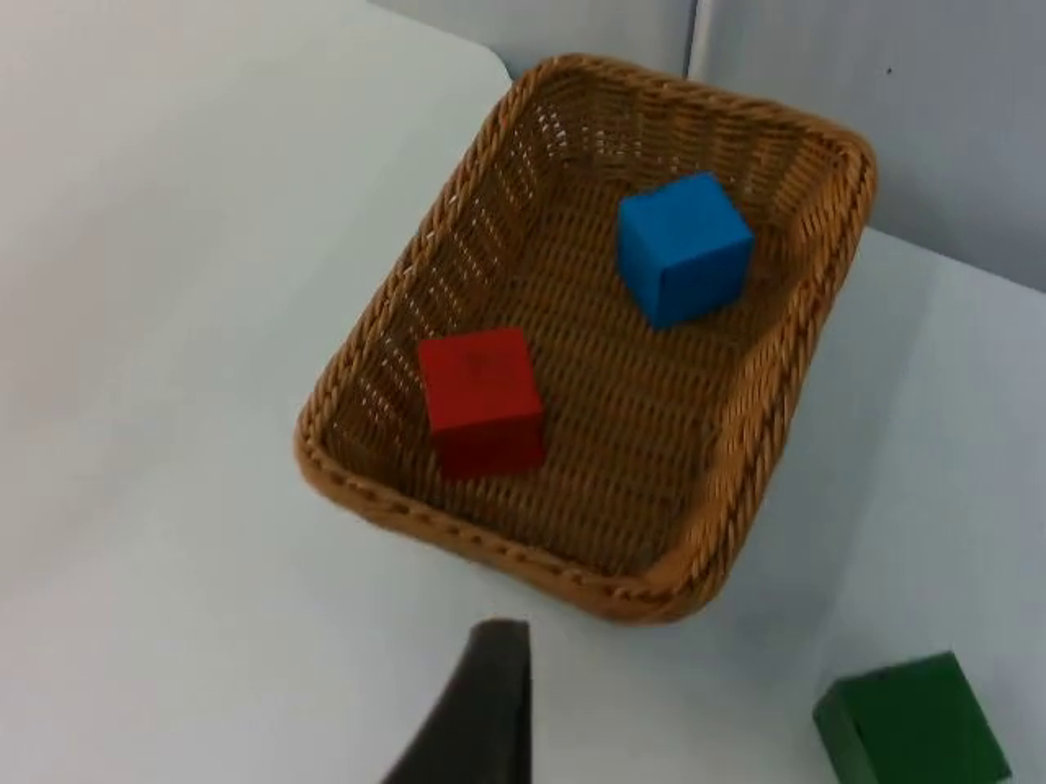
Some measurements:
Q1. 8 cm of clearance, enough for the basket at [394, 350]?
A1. No.

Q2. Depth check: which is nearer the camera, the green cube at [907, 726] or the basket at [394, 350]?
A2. The green cube.

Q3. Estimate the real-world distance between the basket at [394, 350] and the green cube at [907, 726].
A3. 26.9 cm.

